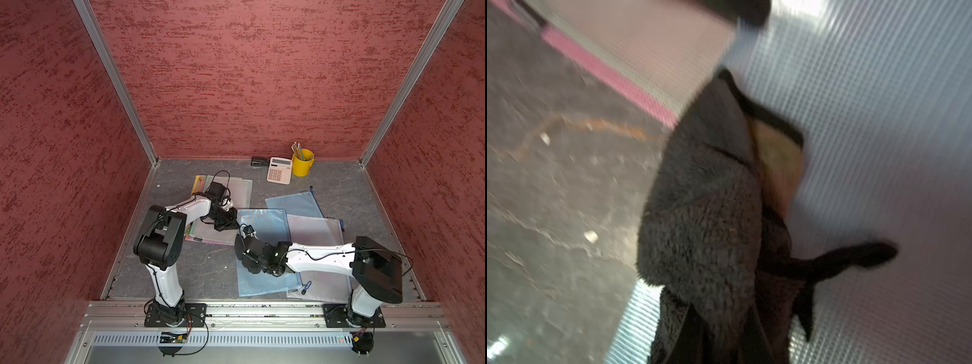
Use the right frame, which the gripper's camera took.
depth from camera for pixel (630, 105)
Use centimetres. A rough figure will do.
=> About 14 cm.
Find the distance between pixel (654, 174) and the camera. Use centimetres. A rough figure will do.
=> About 14 cm.
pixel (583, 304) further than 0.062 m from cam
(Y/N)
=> Y.
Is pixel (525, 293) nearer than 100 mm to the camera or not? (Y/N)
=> N.
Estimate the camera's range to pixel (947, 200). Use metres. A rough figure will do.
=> About 0.12 m.
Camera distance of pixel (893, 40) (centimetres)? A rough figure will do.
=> About 12 cm.
